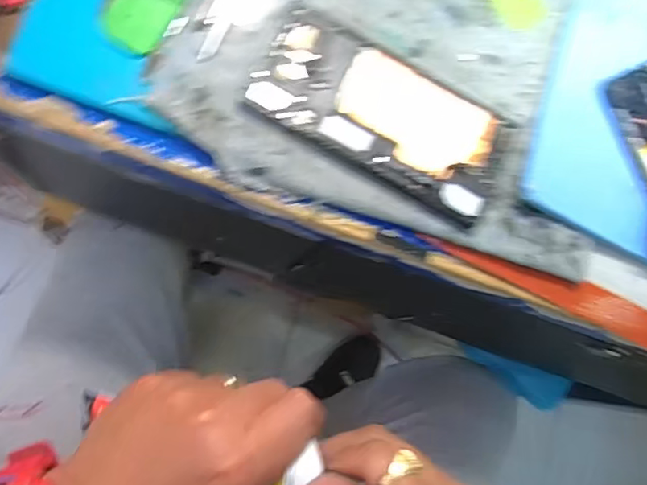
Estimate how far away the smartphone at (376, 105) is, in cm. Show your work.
Opposite edges: (265, 53), (495, 181)
True span parallel to the image plane ≈ 16.2 cm
Span in pixels = √((495 - 265)² + (181 - 53)²) = 263 px
Focal length ≈ 560 px
Depth = focal length × true span / span in pixels = 560 × 16.2 / 263 = 34.5 cm
